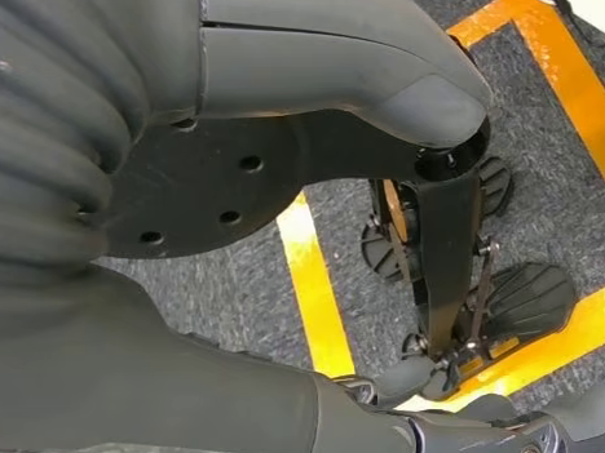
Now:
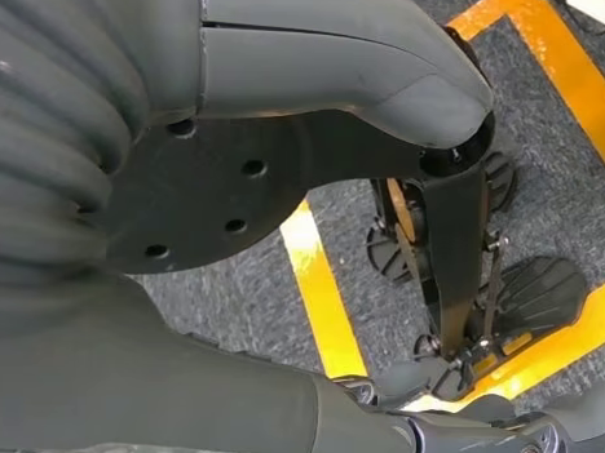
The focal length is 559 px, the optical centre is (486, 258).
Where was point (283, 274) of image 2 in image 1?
[277, 265]
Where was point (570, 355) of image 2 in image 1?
[556, 362]
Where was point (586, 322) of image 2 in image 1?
[573, 329]
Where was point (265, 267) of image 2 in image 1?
[260, 258]
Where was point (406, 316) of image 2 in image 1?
[396, 314]
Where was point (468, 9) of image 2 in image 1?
[475, 13]
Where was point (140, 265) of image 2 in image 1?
[134, 250]
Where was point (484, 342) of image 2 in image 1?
[471, 344]
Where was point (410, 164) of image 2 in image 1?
[406, 166]
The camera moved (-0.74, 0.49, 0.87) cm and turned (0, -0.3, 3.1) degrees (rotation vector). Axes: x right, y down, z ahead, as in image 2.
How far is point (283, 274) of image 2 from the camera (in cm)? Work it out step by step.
In image 1: (277, 265)
Lens distortion: small
With the camera's turn undone = (277, 265) rotated by (0, 0.3, -3.1) degrees = (281, 276)
Parallax in x = 281 - 283 = -2 px, too small to triangulate
Depth by eye ≈ 110.3 cm
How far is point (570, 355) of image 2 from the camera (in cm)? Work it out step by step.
In image 1: (556, 362)
Lens distortion: small
With the camera's turn undone = (556, 362) rotated by (0, 0.3, -3.1) degrees = (565, 358)
Parallax in x = 565 - 570 = -5 px, too small to triangulate
Depth by eye ≈ 81.4 cm
